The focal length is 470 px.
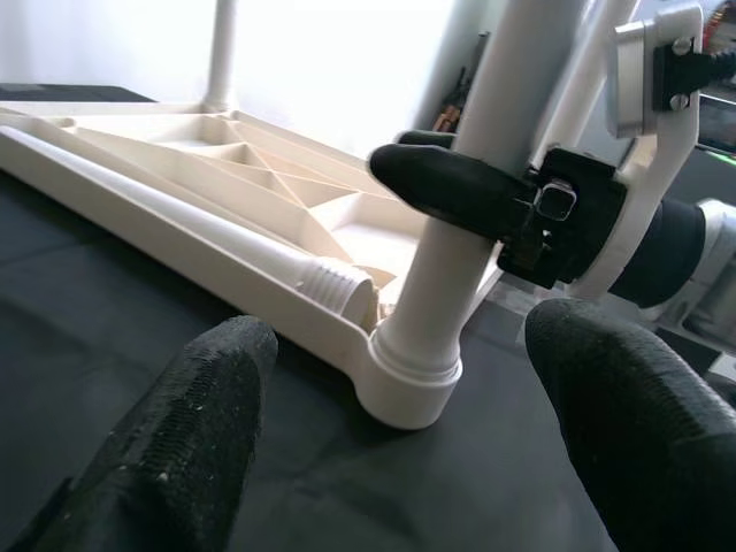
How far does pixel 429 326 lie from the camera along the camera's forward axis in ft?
0.747

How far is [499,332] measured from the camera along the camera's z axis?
0.378m

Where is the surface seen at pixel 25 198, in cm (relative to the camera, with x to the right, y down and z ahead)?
(-27.8, -6.4, 36.7)

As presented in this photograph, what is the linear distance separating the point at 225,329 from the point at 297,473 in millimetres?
150

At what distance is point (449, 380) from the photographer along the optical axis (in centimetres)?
24.4

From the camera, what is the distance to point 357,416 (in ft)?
0.841

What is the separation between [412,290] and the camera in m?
0.226

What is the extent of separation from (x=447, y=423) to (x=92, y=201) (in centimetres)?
30.5

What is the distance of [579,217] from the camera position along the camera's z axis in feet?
0.610

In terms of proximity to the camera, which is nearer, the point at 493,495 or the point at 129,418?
the point at 129,418

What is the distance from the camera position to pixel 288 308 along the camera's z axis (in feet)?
0.929

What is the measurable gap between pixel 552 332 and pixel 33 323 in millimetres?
275

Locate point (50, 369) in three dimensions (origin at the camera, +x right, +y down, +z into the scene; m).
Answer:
(-0.161, 0.045, 0.229)

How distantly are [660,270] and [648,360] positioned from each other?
0.157 m

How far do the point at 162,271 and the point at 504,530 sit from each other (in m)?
0.265

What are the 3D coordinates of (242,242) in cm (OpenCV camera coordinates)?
(-8.6, -2.3, 30.2)

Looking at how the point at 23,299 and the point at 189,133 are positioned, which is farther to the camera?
the point at 189,133

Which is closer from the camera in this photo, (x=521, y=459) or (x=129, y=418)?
(x=129, y=418)

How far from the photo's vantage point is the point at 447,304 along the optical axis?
8.69 inches

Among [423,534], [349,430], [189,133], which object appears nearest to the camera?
[423,534]

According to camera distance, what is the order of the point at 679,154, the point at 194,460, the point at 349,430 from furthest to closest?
the point at 349,430 → the point at 679,154 → the point at 194,460

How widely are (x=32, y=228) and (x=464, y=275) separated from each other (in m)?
0.315

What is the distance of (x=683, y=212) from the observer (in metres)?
0.200
